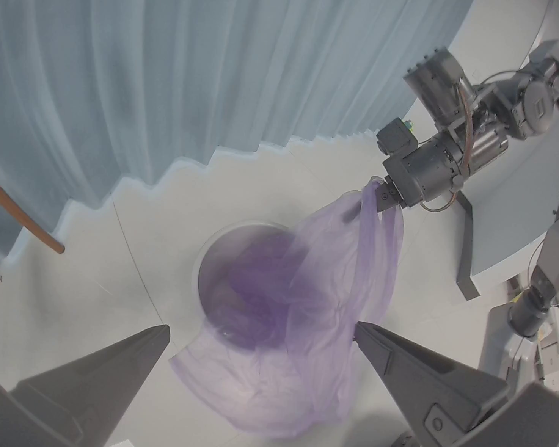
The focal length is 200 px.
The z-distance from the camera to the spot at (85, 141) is 33 centimeters.
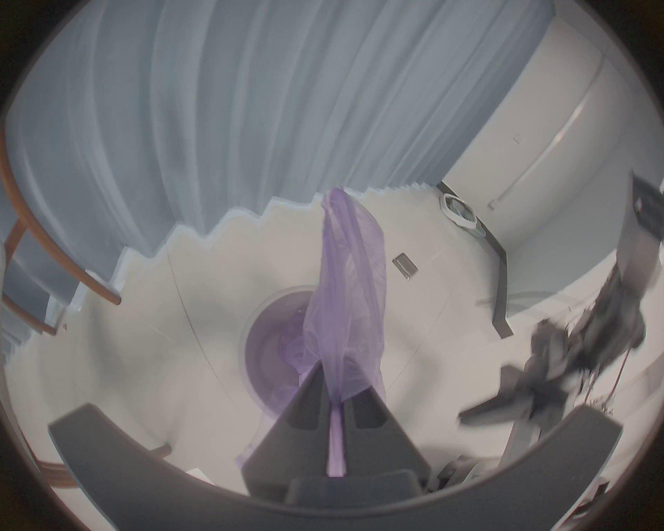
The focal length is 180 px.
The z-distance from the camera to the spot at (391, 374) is 51 centimeters.
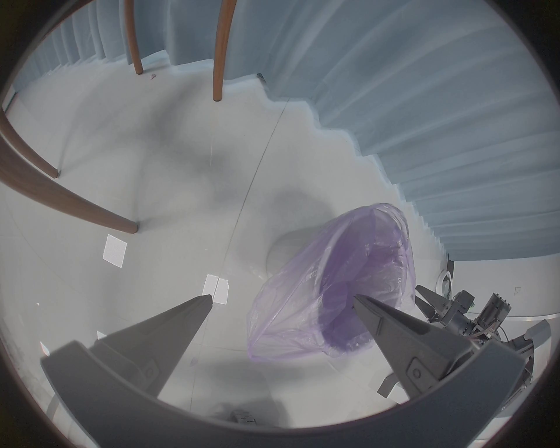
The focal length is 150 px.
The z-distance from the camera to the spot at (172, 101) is 31 centimeters.
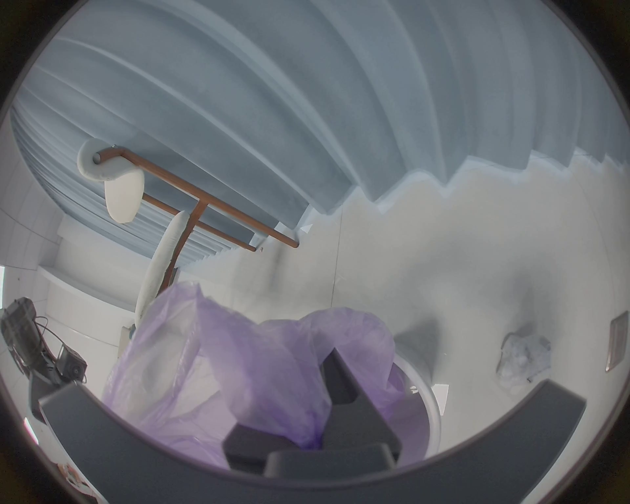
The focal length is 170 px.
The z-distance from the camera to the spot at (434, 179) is 42 centimeters.
